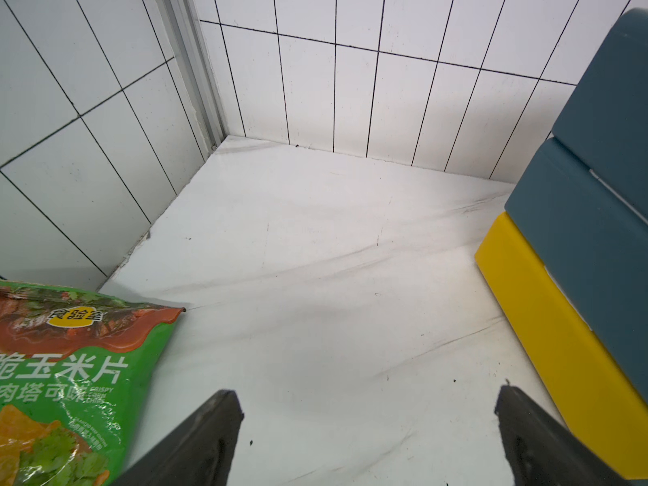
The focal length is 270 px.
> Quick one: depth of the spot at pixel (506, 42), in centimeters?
30.8
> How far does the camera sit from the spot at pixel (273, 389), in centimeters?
22.6
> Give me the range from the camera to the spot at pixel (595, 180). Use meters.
0.158
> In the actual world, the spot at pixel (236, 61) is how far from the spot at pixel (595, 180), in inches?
17.2
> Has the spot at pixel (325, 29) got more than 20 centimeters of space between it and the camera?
Yes
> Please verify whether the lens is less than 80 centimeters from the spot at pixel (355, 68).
Yes
